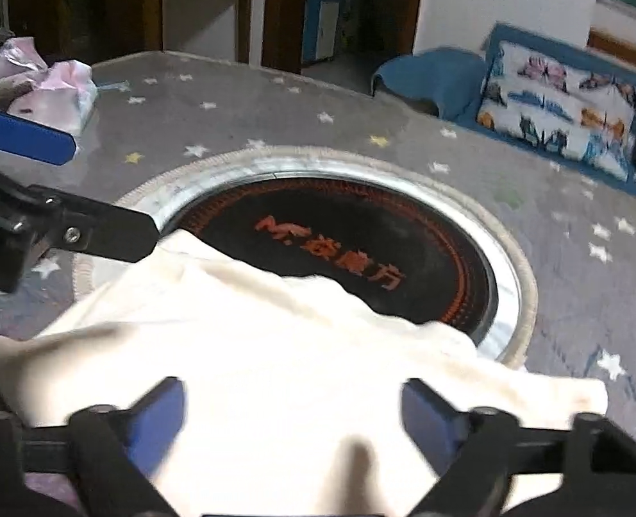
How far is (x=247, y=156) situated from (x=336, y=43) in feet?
11.777

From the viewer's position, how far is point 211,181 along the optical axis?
39.9 cm

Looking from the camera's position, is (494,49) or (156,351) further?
(494,49)

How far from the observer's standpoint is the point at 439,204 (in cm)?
41.0

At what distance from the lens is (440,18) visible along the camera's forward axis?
77.72 inches

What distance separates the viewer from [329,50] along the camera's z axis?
140.26 inches

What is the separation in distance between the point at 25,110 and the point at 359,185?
0.357m

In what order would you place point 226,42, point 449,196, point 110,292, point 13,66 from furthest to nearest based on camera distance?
1. point 226,42
2. point 13,66
3. point 449,196
4. point 110,292

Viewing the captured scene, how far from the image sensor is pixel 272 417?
20.6 cm

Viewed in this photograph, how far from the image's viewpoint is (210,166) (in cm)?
41.9

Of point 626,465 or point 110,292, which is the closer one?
point 626,465

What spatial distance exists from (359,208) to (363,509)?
0.260 m

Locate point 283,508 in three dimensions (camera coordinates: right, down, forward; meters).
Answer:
(-0.013, 0.098, 0.167)

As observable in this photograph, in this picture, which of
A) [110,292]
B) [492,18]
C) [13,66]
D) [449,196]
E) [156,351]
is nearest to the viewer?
[156,351]

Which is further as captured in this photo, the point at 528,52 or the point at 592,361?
the point at 528,52

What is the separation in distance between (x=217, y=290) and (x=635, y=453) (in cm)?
22.7

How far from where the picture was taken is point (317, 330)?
253 millimetres

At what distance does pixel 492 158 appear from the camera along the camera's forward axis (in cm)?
50.9

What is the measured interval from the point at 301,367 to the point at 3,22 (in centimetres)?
494.6

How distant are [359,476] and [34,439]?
0.475ft

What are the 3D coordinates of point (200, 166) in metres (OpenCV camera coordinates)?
(-0.105, -0.084, 0.415)

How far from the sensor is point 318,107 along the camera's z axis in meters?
0.579

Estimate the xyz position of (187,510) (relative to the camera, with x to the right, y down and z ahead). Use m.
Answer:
(-0.049, 0.095, 0.157)
